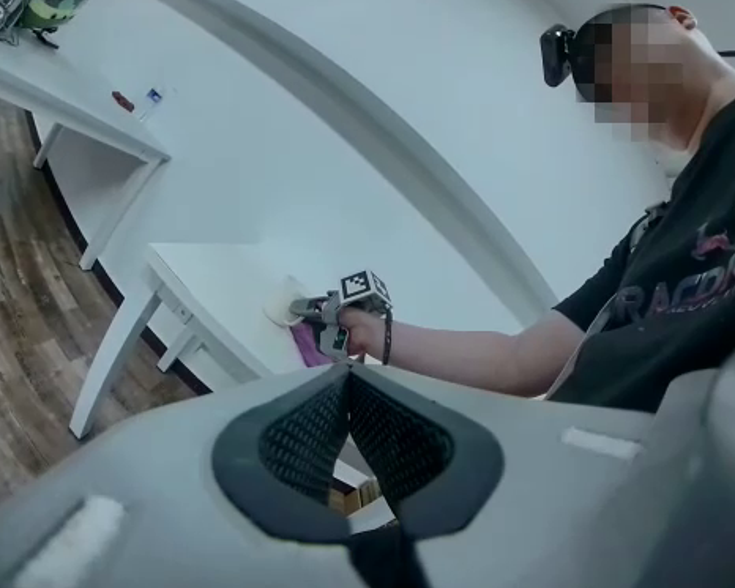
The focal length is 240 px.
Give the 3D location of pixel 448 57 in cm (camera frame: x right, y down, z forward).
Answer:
(36.7, -94.1, 66.7)

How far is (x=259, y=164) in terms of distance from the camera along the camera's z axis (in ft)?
2.600

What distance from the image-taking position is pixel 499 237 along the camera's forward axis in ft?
3.025

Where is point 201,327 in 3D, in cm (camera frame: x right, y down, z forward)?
(-26.7, 6.3, 34.0)

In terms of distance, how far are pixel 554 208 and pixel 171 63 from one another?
6.362 feet

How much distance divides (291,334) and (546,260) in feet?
3.350

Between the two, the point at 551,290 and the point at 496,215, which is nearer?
the point at 496,215

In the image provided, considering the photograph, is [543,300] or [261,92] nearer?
[261,92]

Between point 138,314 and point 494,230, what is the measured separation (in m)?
1.149

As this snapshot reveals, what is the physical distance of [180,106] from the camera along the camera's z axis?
663 mm

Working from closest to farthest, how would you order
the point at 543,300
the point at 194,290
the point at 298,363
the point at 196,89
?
the point at 194,290 < the point at 298,363 < the point at 196,89 < the point at 543,300

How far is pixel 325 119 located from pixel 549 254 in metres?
1.103

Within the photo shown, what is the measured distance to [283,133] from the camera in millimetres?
780

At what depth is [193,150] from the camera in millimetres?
727

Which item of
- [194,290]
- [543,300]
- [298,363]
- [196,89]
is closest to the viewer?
[194,290]

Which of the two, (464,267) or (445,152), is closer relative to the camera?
(445,152)

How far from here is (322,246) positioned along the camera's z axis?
2.946 ft

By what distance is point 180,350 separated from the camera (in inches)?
33.41

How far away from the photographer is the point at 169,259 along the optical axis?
32.3 cm

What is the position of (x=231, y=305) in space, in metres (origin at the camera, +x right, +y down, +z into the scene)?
(-0.252, 0.028, 0.406)

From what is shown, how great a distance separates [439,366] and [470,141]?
32.32 inches

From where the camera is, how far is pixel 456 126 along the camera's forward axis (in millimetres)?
732

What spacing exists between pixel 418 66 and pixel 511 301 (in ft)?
3.603
